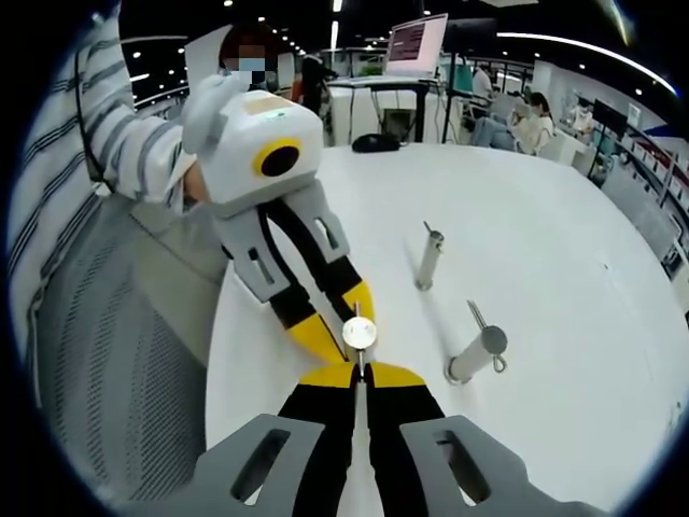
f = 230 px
Tell me whether the spot at pixel [177, 269] is closer to the camera than the spot at pixel [347, 385]. Answer yes or no. no
Depth estimate for the spot at pixel [502, 287], please. Report lengths in cm. About 21.4 centimetres from the camera.
Who is nearer to the camera, the spot at pixel [387, 147] or the spot at pixel [329, 194]? The spot at pixel [329, 194] is closer.
Say which is nearer to the lens: the spot at pixel [423, 194] or the spot at pixel [438, 152]. The spot at pixel [423, 194] is closer to the camera.
If you measured straight from the spot at pixel [423, 194] to the spot at pixel [502, 287] with a ruler, what would you get (cm)? The distance is about 19.4 centimetres.
What distance separates the spot at pixel [347, 385] from the spot at pixel [329, 194] (cm)? Somewhere around 30.7 centimetres.
